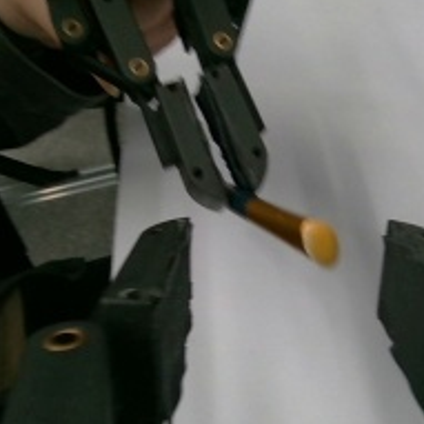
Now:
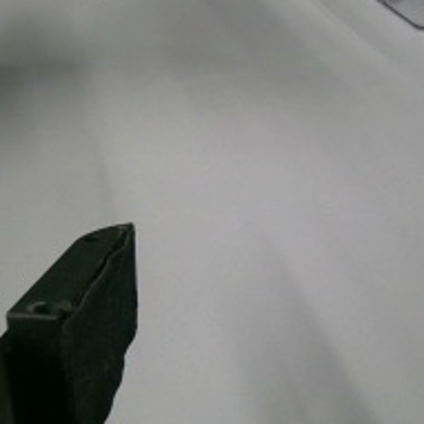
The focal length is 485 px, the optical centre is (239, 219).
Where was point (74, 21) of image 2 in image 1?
[260, 44]
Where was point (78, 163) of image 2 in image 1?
[252, 232]
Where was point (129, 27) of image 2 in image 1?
[321, 65]
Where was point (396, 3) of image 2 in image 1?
out of view
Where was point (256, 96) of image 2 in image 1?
out of view
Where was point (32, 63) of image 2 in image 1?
hidden
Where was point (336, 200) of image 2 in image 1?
out of view
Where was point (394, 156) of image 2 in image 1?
out of view
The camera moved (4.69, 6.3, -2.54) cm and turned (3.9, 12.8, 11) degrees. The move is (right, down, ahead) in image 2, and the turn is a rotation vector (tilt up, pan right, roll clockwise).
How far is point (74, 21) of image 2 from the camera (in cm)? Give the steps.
Same point in image 1: (260, 44)
Lens distortion: small
With the camera's turn undone = (260, 44) rotated by (-3.9, -12.8, -11) degrees = (121, 87)
Shift in y = 87 - 21 = 66 px
Pixels from centre = 87 - 219 = -132 px
Depth = (focal length × move down - pixels from centre × move ahead) / shift = (485 × 6.3 - (-132) × (-2.54)) / 66 = (3055.5 - 335.28) / 66 = 2720.22 / 66 = 41.2 cm
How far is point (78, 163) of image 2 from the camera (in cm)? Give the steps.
Same point in image 1: (252, 232)
Lens distortion: small
With the camera's turn undone = (252, 232) rotated by (-3.9, -12.8, -11) degrees = (148, 273)
Shift in y = 273 - 163 = 110 px
Pixels from centre = 273 - 219 = 54 px
Depth = (focal length × move down - pixels from centre × move ahead) / shift = (485 × 6.3 - 54 × (-2.54)) / 110 = (3055.5 - (-137.16)) / 110 = 3192.66 / 110 = 29.0 cm
